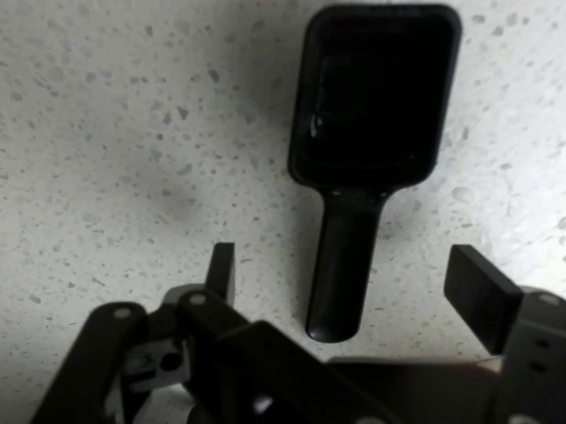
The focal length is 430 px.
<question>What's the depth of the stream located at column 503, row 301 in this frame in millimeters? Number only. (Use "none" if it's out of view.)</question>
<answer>none</answer>
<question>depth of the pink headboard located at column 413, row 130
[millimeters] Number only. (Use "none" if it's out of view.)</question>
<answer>none</answer>
